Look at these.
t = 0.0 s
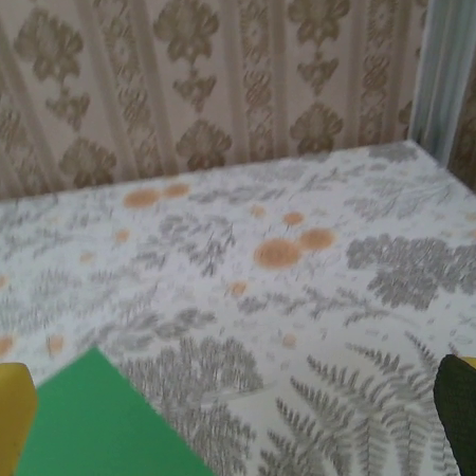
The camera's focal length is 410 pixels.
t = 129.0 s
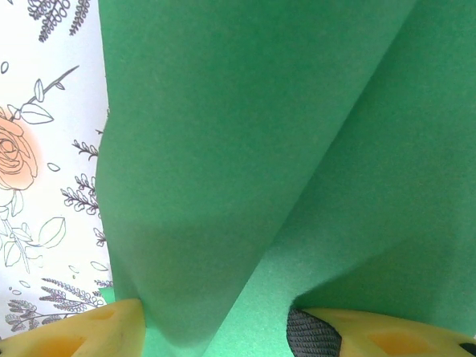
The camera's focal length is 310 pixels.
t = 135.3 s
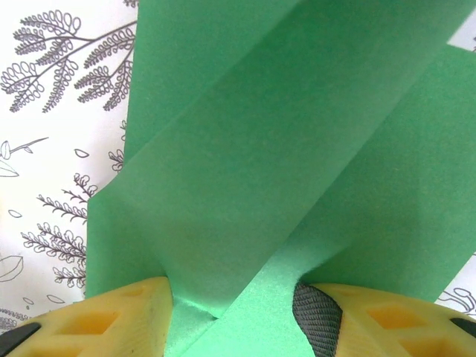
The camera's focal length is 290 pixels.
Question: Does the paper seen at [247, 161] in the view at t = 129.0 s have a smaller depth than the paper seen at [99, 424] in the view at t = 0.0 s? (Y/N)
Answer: Y

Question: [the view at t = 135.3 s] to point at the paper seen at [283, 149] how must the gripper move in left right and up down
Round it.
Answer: right: 1 centimeter; up: 5 centimeters

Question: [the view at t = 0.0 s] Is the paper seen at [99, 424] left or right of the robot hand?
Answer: left

